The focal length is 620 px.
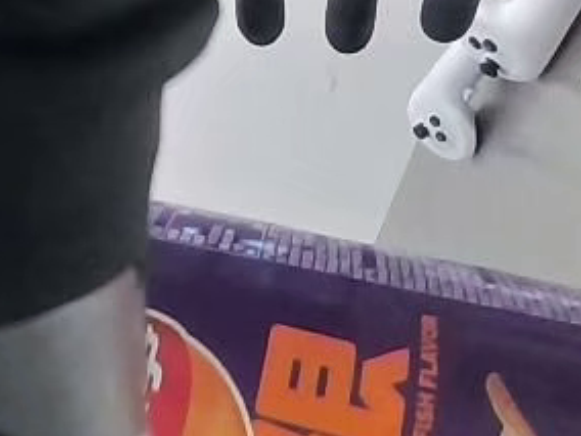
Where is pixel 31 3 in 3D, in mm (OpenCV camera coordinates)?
(-20, -16, 45)

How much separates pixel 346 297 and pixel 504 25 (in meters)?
0.307

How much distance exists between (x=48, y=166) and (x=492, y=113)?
1.537 feet

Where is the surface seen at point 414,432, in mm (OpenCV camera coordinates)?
(20, 34, 106)

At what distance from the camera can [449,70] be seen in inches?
18.19

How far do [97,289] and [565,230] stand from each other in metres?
0.318

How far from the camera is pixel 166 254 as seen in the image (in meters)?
0.111

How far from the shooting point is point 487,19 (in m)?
0.374

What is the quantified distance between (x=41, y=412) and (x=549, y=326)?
0.090m

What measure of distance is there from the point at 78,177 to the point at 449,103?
449 mm

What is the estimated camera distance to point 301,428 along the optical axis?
104mm

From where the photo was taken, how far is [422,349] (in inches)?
4.36

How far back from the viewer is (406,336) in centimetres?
11.1

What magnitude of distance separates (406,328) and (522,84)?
1.203 feet

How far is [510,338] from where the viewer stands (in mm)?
114

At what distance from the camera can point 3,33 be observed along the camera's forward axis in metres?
0.045

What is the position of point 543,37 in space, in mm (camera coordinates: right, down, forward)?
(146, -105, 355)

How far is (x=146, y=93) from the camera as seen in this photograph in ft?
0.185
